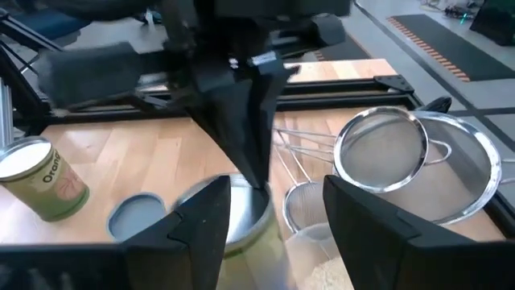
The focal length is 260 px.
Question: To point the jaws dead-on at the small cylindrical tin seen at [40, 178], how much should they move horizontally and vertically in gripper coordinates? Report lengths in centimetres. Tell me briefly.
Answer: You'd move 27.4 centimetres left and 9.3 centimetres down.

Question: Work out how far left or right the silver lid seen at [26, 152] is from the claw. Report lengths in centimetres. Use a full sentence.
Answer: Relative to the jaws, the side-to-side position of the silver lid seen at [26, 152] is 29.9 centimetres left.

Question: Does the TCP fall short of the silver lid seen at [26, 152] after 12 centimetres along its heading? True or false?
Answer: true

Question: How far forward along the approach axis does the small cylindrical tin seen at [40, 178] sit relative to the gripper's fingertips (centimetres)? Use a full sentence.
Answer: Counting only the direction the gripper points, the small cylindrical tin seen at [40, 178] is ahead of the jaw tips by 18.3 centimetres.

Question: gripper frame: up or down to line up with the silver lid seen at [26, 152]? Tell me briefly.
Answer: Shift down.

